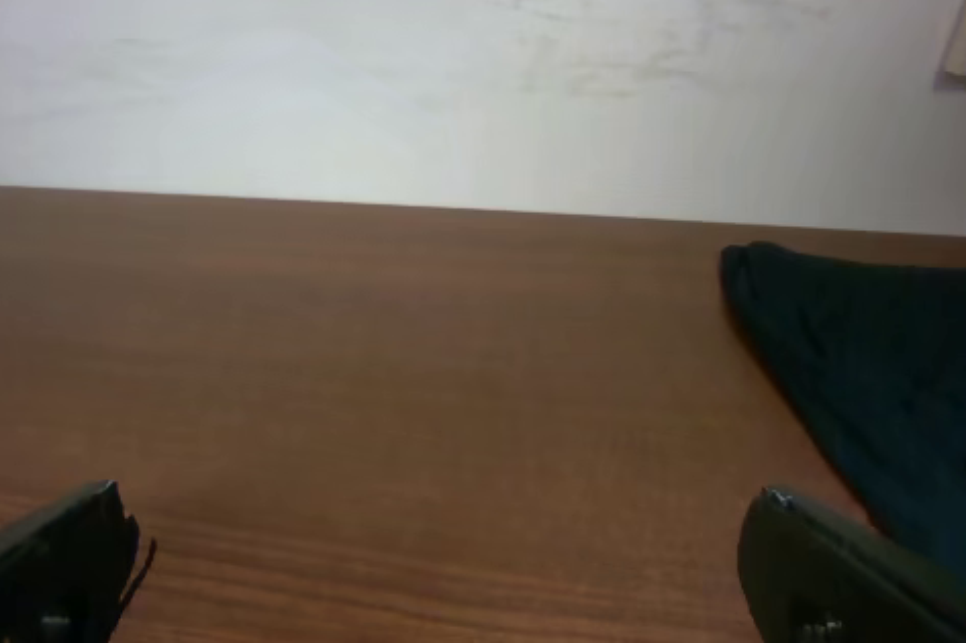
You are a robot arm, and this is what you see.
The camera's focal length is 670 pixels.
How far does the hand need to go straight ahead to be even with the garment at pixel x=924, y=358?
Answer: The gripper's remaining advance to be level with the garment at pixel x=924, y=358 is 10.8 in.
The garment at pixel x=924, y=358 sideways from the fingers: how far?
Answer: With respect to the gripper tips, the lateral displacement of the garment at pixel x=924, y=358 is 11.7 in to the right.
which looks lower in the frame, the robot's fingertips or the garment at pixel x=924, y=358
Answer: The robot's fingertips are lower in the frame.
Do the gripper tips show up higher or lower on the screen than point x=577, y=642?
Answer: In the photo, the gripper tips appear higher than point x=577, y=642.
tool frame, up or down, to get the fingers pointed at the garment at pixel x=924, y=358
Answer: For pointing at the garment at pixel x=924, y=358, the required vertical shift in the gripper's own frame is down.
